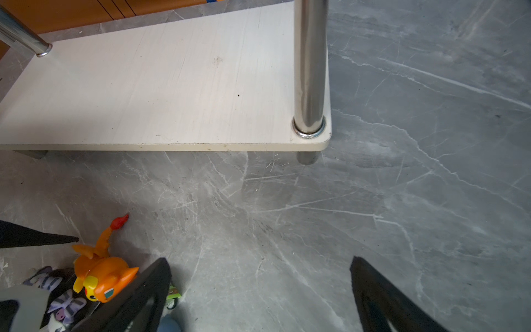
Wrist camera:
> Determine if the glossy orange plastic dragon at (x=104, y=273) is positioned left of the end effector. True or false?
True
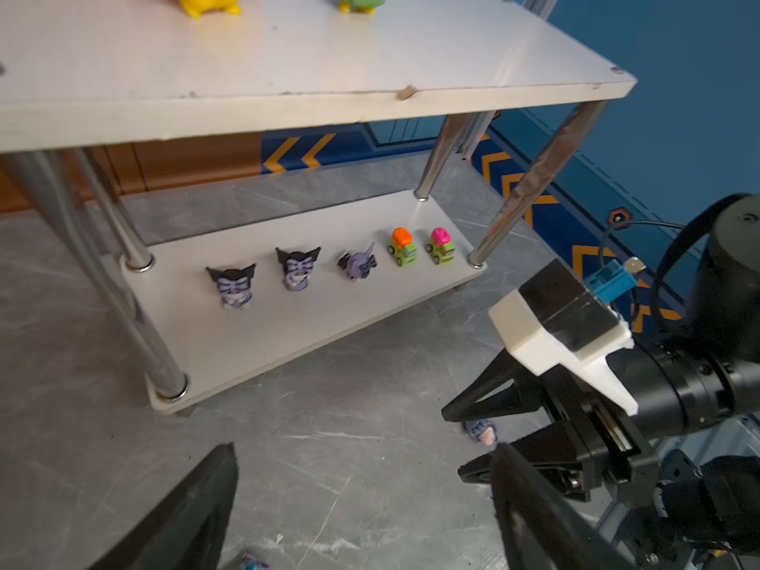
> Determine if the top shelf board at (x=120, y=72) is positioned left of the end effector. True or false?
True
